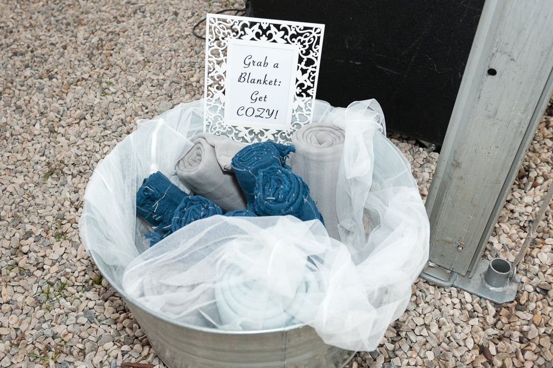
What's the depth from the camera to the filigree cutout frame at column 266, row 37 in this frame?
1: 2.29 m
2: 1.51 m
2
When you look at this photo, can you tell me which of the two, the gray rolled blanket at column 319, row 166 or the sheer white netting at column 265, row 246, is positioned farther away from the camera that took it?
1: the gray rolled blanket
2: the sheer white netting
1
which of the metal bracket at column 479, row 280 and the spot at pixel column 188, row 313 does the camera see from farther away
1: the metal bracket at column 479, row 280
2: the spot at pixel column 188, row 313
1
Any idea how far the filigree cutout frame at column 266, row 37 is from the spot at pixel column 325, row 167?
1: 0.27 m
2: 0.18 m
1
